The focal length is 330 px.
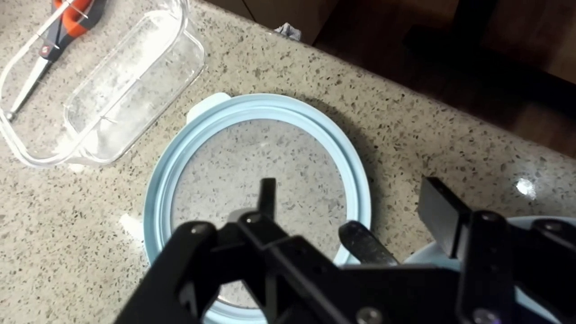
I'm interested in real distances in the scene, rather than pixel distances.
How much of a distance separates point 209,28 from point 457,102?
3.289ft

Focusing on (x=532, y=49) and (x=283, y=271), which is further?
(x=532, y=49)

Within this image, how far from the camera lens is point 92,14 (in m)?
0.37

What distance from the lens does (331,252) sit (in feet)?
0.81

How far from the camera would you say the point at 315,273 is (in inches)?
3.36

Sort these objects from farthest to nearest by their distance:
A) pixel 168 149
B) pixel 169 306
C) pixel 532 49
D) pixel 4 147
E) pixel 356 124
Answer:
pixel 532 49 > pixel 4 147 > pixel 168 149 > pixel 356 124 > pixel 169 306

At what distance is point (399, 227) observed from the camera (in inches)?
9.41

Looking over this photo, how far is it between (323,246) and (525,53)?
3.909ft

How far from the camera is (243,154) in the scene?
11.17 inches

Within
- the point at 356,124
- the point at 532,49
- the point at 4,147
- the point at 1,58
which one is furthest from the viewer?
the point at 532,49

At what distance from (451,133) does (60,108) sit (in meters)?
0.39

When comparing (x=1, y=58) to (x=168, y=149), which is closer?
(x=168, y=149)

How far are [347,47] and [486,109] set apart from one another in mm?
520

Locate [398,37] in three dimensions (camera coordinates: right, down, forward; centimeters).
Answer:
(39.1, -45.6, 120.0)

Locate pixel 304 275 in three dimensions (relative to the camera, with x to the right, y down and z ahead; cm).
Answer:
(0.4, 2.9, 8.5)

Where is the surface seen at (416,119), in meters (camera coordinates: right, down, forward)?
(0.097, -0.034, 0.254)

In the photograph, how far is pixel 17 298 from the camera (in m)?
0.31

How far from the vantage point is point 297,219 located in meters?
0.26

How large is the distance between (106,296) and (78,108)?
19.4 cm

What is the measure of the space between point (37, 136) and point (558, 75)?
52.31 inches

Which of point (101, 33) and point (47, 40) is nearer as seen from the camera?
point (47, 40)

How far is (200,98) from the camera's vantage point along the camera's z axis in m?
0.31

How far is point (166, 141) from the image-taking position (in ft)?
1.01
